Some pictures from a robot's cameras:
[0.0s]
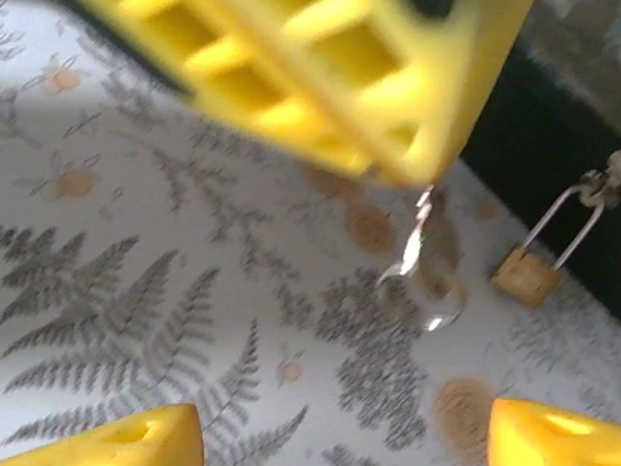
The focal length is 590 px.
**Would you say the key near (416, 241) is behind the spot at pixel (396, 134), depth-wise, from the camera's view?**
Yes

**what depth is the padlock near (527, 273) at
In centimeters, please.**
31.0

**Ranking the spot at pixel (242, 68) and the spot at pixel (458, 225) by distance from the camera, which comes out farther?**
spot at pixel (458, 225)

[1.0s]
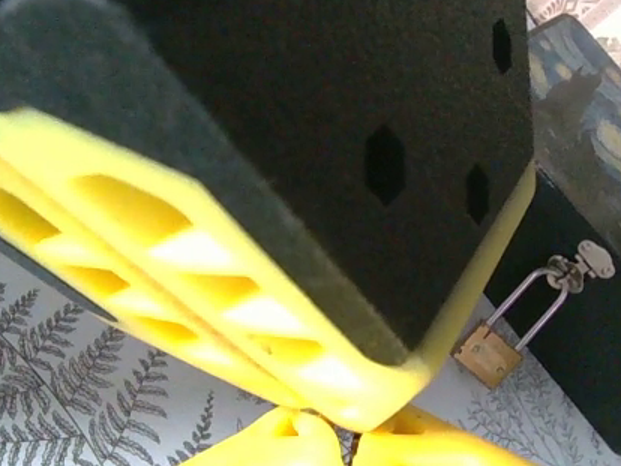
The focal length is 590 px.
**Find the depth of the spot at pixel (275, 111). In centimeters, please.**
3.5

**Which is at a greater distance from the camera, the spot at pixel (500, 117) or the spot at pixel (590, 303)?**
spot at pixel (590, 303)

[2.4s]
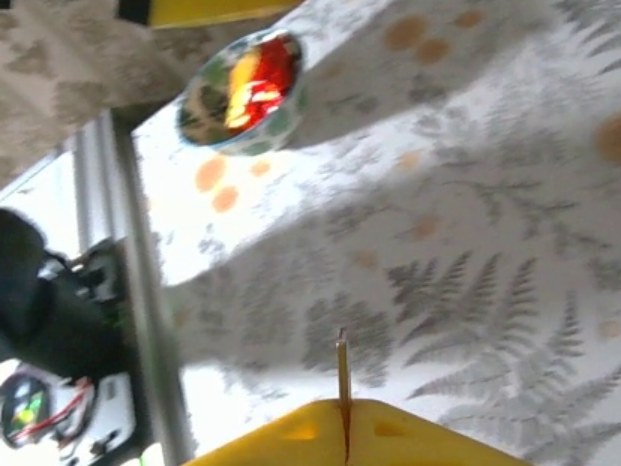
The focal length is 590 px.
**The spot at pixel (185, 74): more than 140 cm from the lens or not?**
No

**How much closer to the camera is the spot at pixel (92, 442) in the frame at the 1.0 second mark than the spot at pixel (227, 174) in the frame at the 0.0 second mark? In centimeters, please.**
7.0

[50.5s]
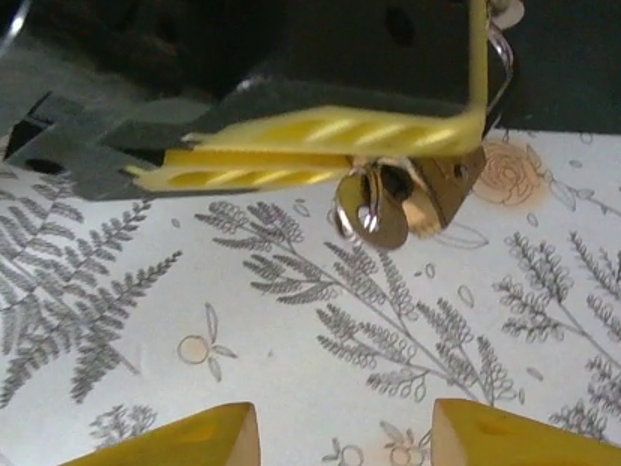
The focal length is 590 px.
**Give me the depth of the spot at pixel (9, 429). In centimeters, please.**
15.7

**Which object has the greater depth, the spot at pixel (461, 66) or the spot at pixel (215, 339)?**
spot at pixel (215, 339)

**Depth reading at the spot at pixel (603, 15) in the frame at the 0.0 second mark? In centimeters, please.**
34.1

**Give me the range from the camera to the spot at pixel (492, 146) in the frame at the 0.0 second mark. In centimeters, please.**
33.8

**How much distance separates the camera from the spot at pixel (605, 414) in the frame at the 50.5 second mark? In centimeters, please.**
16.2

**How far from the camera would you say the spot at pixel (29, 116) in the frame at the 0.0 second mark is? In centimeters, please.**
26.8

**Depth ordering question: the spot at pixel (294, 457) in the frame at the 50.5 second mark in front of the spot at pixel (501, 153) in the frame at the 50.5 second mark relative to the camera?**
Yes

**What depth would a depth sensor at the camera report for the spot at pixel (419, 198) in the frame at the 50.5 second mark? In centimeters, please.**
10.6

